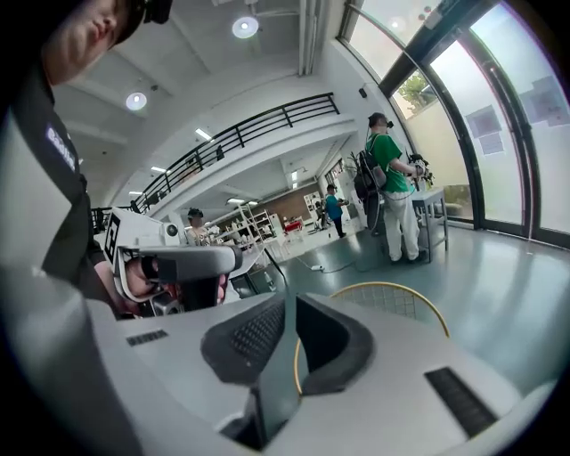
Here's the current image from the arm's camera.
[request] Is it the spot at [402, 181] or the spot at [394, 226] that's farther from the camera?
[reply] My answer is the spot at [394, 226].
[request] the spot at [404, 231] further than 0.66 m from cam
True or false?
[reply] true
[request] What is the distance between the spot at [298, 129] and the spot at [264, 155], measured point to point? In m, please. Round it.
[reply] Somewhere around 1.0 m.
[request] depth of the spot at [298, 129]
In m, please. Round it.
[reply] It's roughly 2.6 m from the lens.
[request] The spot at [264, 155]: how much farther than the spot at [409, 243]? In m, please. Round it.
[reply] 1.5 m.
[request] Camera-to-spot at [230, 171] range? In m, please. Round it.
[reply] I'd estimate 2.8 m.
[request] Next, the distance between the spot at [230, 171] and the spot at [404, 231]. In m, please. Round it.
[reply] I get 3.3 m.
